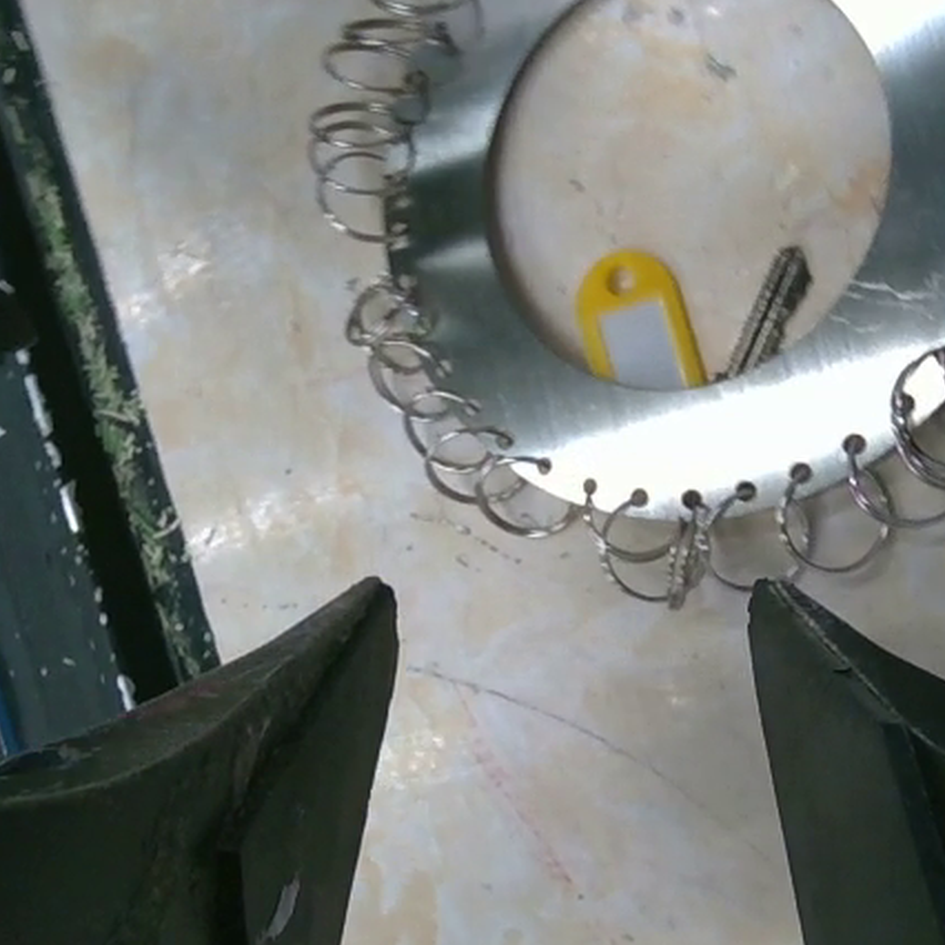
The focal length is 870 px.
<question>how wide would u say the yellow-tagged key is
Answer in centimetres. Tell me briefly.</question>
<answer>roughly 2.3 cm</answer>
